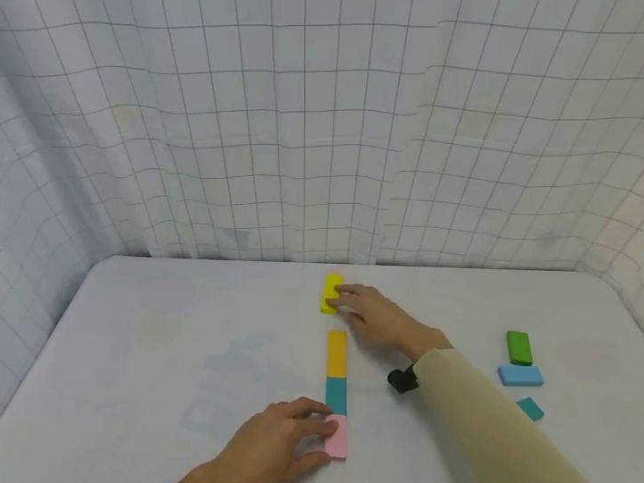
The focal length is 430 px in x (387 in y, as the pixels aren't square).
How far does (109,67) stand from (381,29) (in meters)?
0.385

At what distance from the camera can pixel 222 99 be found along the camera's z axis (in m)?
0.603

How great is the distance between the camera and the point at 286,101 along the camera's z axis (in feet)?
2.013

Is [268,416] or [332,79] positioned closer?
[268,416]

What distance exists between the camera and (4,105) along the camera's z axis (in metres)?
0.572

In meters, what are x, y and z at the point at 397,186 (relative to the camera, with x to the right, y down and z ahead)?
(0.128, -0.105, 0.742)

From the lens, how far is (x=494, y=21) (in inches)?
21.90

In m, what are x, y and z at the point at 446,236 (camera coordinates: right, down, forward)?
(0.237, -0.012, 0.833)

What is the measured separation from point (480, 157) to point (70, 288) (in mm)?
771

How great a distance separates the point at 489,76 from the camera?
60.7 cm

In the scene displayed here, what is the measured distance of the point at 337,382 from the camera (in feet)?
2.173

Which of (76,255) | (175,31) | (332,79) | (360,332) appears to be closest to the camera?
(175,31)

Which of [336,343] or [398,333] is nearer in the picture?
[398,333]

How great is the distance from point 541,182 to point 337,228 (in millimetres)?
352

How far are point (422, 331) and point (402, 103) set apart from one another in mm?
365

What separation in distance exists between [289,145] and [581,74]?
419 mm

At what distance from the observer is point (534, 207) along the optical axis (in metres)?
0.764

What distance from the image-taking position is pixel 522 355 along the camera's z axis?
27.88 inches

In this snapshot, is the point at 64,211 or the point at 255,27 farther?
the point at 64,211

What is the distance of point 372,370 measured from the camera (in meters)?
0.671

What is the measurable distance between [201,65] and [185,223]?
1.113 feet

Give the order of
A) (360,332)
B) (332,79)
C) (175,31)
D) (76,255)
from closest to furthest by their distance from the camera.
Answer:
(175,31), (332,79), (360,332), (76,255)

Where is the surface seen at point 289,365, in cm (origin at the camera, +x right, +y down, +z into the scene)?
(-5.2, 21.5, 68.3)
